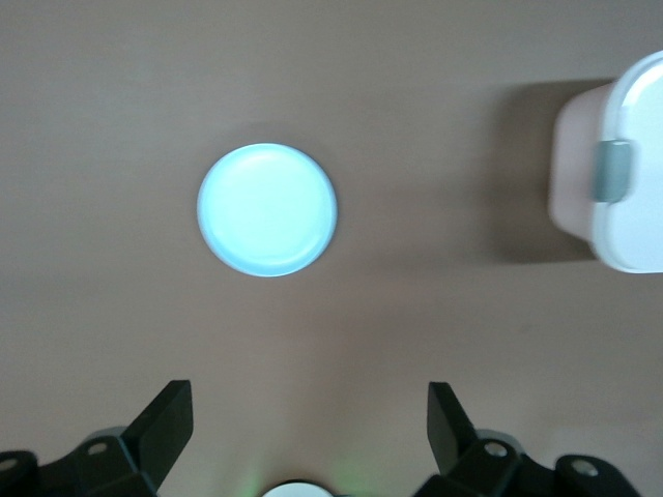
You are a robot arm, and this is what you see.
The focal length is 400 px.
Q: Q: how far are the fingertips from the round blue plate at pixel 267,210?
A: The distance separating the round blue plate at pixel 267,210 from the fingertips is 0.432 m.
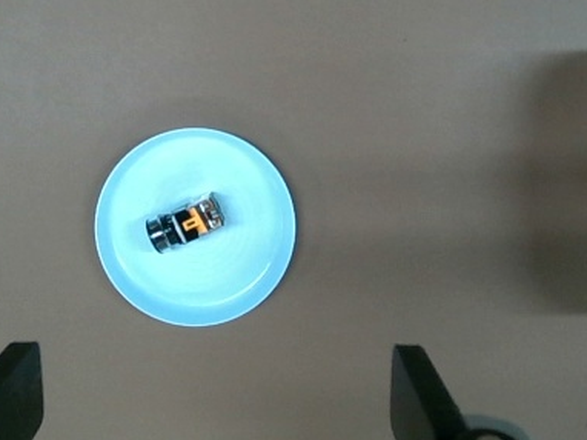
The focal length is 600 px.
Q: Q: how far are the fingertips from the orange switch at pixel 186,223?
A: The distance separating the orange switch at pixel 186,223 from the fingertips is 0.373 m.
